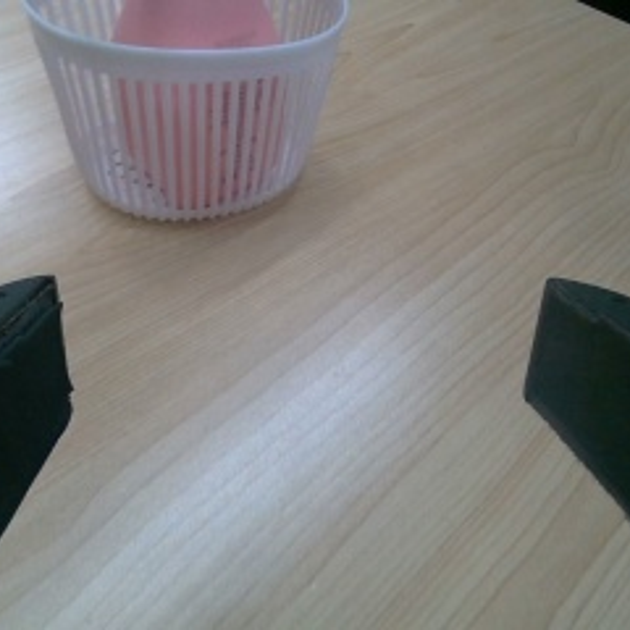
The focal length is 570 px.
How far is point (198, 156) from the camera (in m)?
0.255
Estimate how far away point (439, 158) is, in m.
0.339
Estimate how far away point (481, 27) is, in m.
0.440
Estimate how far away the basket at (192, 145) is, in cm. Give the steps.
Actual size ≈ 11.8 cm
Opposite edges: (61, 110), (318, 110)
Size in the image = 318 - 61 = 257 px
Depth = focal length * actual size / size in the image = 570 * 11.8 / 257 = 26.2 cm
